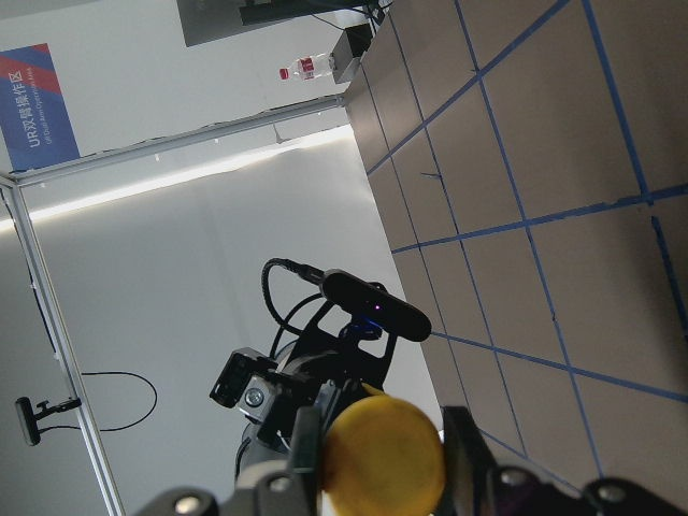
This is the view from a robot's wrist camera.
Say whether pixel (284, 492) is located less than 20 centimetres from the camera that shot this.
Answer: Yep
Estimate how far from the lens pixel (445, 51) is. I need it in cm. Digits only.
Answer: 84.6
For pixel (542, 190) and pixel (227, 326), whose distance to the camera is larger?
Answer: pixel (227, 326)
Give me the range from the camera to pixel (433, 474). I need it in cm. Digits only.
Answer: 14.3
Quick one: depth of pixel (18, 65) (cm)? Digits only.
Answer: 236.7
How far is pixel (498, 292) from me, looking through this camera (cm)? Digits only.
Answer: 92.9
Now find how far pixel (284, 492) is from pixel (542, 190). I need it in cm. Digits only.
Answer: 68.6
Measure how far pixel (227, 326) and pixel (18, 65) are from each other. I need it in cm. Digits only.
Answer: 159.7
